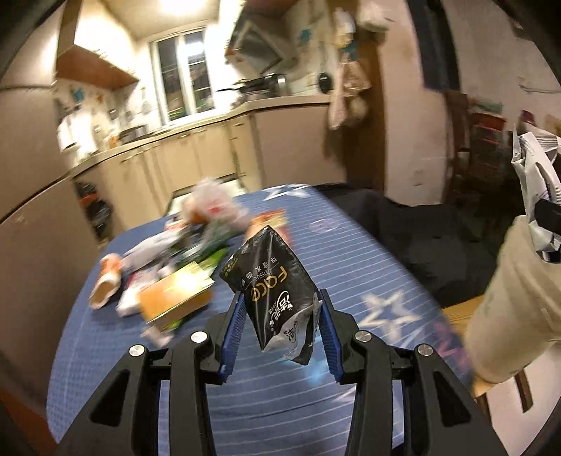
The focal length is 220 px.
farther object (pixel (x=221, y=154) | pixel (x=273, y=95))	pixel (x=221, y=154)
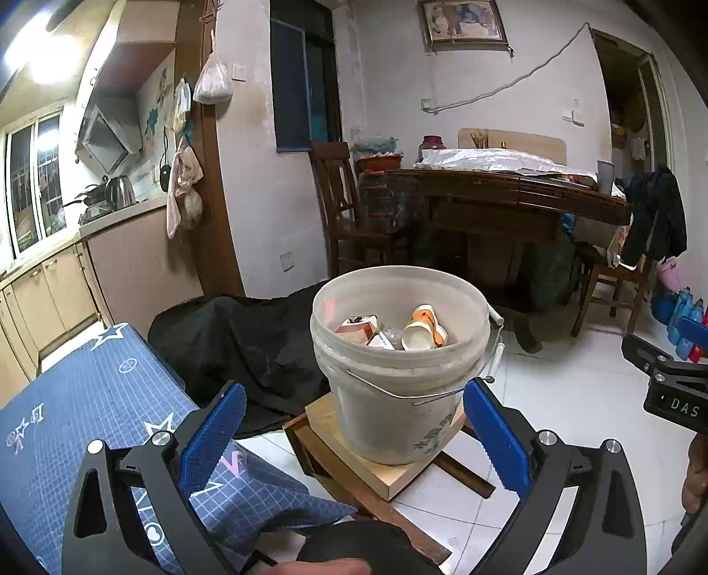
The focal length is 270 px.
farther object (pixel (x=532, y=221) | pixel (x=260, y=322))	pixel (x=260, y=322)
